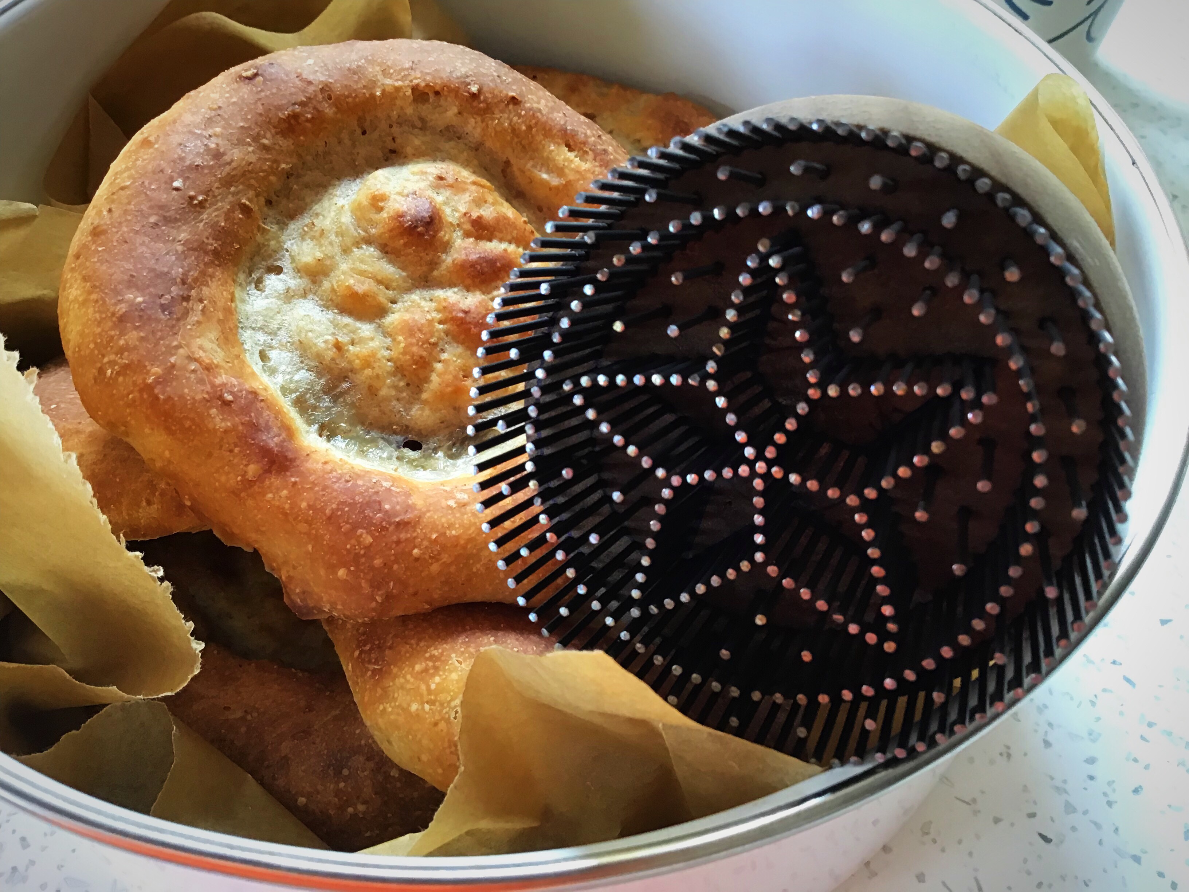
How far away does the golden brown crust @ x=193, y=331 sit from the point where this was shot?
A: 225.8 cm
B: 54.1 cm
C: 110.5 cm
D: 26.5 cm
D

I need to know: is pixel x=666, y=22 over 15 cm from the camera?
A: No
B: Yes
B

So how far away from us is pixel x=1066, y=693 in this picture?
A: 28.4 cm
B: 61.0 cm
A

I want to know how far pixel x=557, y=140 is from the camera.
A: 12.1 cm
B: 30.6 cm
C: 19.2 cm
D: 7.6 cm
B

